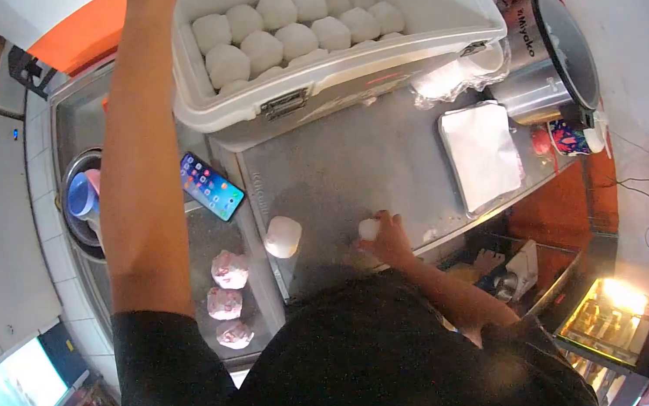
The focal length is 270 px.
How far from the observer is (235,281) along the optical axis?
0.532m

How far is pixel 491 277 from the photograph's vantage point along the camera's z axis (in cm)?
110.9

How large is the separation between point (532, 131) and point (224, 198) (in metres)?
1.029

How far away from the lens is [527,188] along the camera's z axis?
728mm

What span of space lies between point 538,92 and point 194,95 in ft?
2.924

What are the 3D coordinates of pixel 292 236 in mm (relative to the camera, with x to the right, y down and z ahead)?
(-65, 68, 542)

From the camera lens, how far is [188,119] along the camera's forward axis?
20.7 centimetres

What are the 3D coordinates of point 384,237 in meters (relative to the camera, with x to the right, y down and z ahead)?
(0.131, 0.075, 0.570)

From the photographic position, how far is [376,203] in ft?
2.042

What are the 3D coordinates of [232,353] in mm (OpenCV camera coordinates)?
(-238, 398, 593)

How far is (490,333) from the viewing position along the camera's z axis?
330 millimetres

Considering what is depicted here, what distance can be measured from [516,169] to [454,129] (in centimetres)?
27.4

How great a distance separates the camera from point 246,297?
1.899ft

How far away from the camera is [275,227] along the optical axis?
21.25 inches

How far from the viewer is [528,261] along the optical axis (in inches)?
41.39
